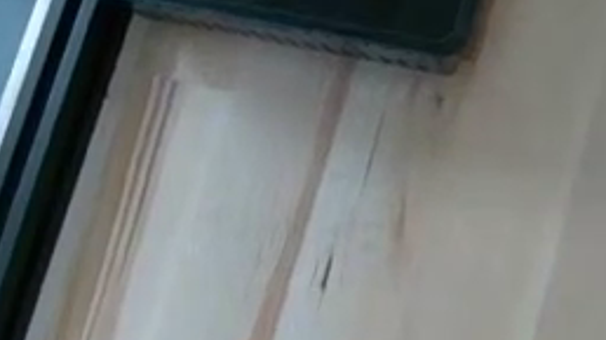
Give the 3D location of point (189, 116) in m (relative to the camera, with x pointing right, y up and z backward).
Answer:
(-0.041, 0.019, -0.308)

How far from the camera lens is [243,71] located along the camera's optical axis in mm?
305

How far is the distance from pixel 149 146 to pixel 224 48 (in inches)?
1.85

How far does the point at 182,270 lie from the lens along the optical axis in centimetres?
29.1

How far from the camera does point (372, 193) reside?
0.896ft

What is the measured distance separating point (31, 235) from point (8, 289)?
2.1cm

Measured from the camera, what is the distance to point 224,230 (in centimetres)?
28.9

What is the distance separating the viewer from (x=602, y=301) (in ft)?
0.77

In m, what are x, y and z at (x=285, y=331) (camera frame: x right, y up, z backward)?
(-0.006, -0.057, -0.270)

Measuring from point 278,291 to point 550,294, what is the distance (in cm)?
9.6

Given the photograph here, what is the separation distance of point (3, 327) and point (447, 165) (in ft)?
0.57

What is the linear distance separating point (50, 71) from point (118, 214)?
0.190ft

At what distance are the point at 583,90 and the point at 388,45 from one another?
7.2 cm

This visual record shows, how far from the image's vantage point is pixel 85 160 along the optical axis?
318mm

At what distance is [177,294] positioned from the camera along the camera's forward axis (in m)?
0.29

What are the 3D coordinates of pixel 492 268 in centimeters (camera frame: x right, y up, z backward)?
(6.4, -3.3, -25.0)

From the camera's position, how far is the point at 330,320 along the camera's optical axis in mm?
265

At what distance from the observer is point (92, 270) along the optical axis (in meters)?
0.30
